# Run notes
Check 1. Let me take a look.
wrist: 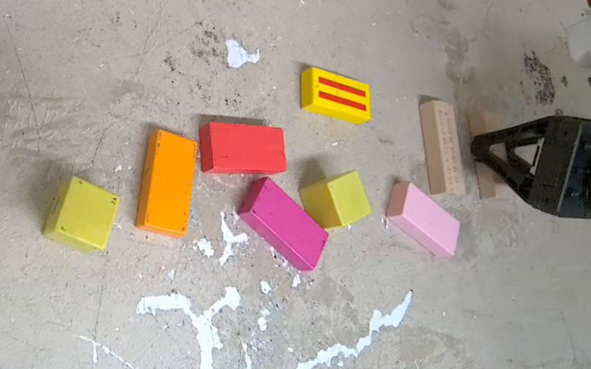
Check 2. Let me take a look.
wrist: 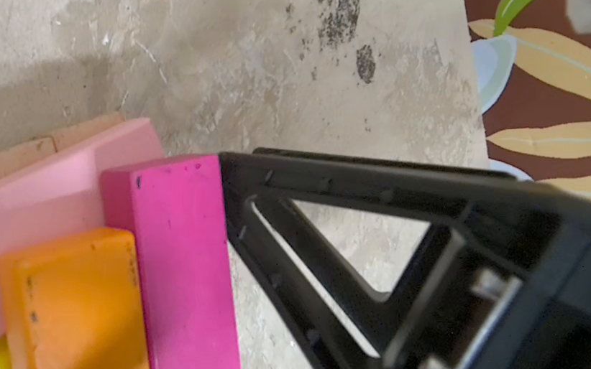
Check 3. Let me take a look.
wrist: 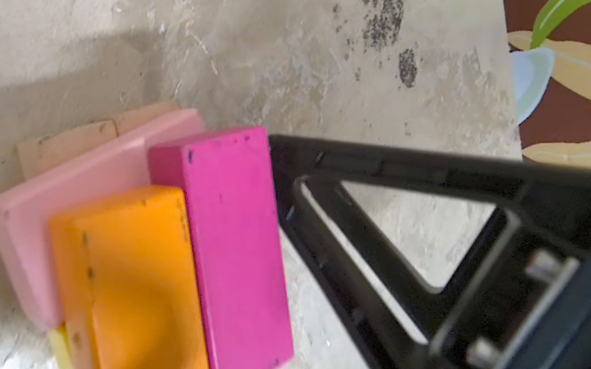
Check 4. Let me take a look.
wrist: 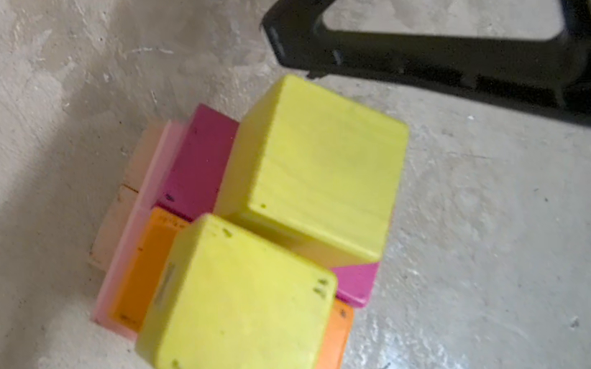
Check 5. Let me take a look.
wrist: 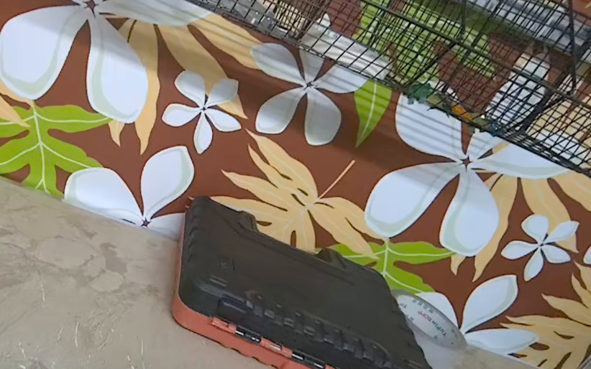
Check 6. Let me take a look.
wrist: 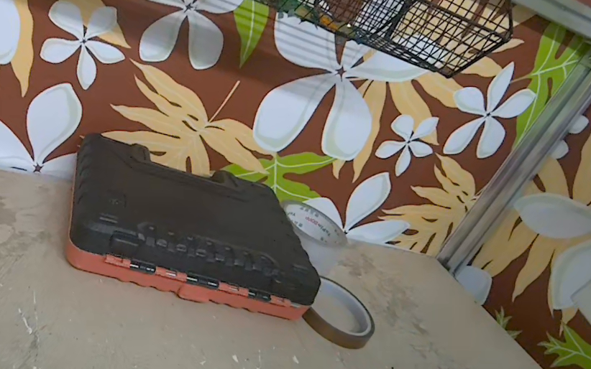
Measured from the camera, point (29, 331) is 35.4cm away.
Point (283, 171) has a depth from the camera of 73.8cm.
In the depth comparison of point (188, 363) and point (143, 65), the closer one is point (188, 363).
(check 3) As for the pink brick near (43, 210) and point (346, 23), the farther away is point (346, 23).
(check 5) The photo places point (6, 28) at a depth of 47.8cm.
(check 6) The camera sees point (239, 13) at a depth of 58.0cm.
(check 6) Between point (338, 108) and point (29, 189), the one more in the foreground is point (29, 189).
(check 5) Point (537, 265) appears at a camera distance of 82.0cm.
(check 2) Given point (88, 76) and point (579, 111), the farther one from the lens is point (579, 111).
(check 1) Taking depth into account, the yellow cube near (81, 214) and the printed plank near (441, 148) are 32.4cm apart.
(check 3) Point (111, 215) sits 9.5cm from the camera.
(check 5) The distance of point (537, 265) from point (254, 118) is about 46.2cm.
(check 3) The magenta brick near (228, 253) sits 12.0cm from the camera.
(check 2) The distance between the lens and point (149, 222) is 11.1cm.
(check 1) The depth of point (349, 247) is 39.4cm.
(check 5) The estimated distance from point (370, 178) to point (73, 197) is 39.1cm.
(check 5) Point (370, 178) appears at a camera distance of 69.2cm.
